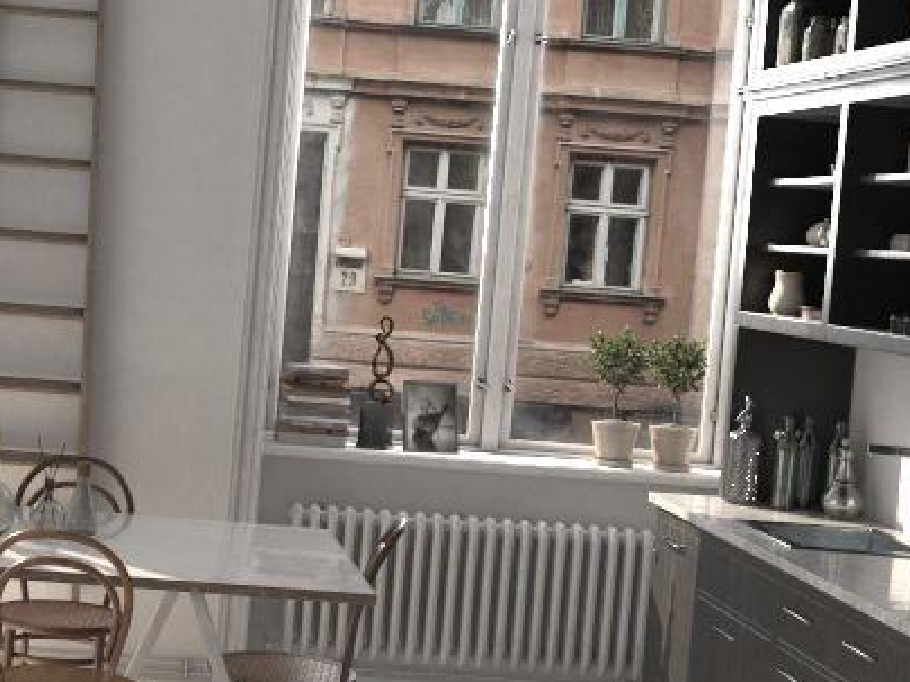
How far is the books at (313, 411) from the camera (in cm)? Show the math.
Edges: (278, 413), (349, 413)
Actual span ≈ 26.0 cm
Span in pixels = 349 − 278 = 71 px
Focal length ≈ 2000 px
Depth = focal length × actual span / span in pixels = 2000 × 26.0 / 71 = 732.4 cm
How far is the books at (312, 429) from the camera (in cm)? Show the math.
Edges: (276, 425), (348, 429)
Actual span ≈ 26.5 cm
Span in pixels = √((348 − 276)² + (429 − 425)²) = 72 px
Depth = focal length × actual span / span in pixels = 2000 × 26.5 / 72 = 736.1 cm
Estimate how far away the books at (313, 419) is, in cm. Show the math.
Edges: (277, 420), (349, 420)
Actual span ≈ 26.4 cm
Span in pixels = 349 − 277 = 72 px
Depth = focal length × actual span / span in pixels = 2000 × 26.4 / 72 = 733.3 cm
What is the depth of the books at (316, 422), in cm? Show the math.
Edges: (277, 423), (348, 423)
Actual span ≈ 26.2 cm
Span in pixels = 348 − 277 = 71 px
Depth = focal length × actual span / span in pixels = 2000 × 26.2 / 71 = 738.0 cm
